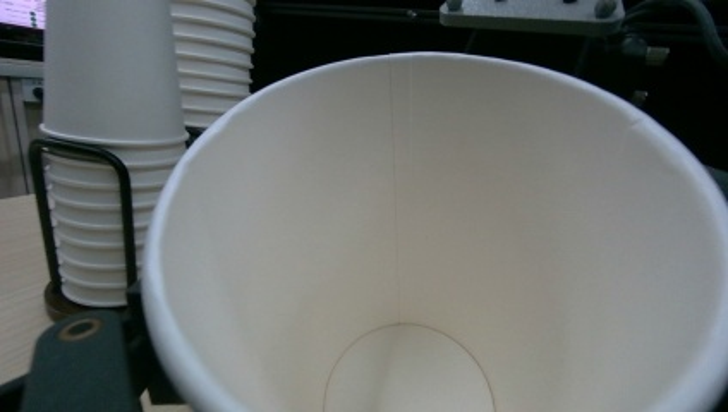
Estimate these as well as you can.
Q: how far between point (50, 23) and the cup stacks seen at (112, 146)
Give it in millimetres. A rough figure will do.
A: roughly 78 mm
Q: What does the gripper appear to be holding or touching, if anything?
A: Apparently the large cup in front
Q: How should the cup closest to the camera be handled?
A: Grip its sides gently to avoid crushing it
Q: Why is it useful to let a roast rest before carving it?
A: Resting helps the meat keep more of its juices when it is cut.
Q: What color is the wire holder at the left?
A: The wire holder is black.
